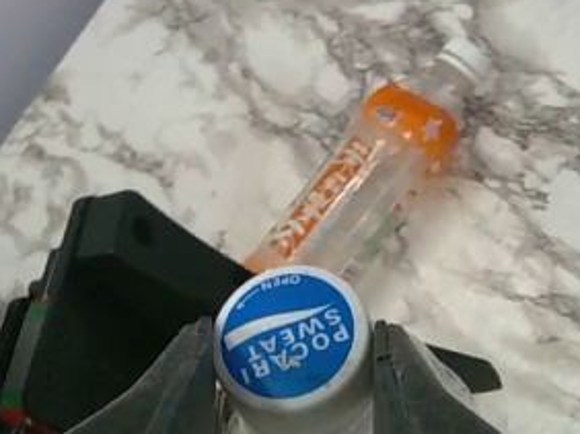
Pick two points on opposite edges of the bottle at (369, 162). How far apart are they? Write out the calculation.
True size: about 5.5 cm
Endpoints: (342, 142), (416, 197)
Size in the image = sqrt((416 - 342)^2 + (197 - 142)^2) = 92 px
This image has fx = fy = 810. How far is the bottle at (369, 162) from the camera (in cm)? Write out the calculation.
Depth = focal length * true size / size in the image = 810 * 5.5 / 92 = 48.4 cm
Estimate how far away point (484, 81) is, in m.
0.53
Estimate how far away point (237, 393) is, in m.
0.14
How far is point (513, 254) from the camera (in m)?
0.49
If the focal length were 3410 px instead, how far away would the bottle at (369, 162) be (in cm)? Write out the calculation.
Depth = focal length * true size / size in the image = 3410 * 5.5 / 92 = 203.9 cm
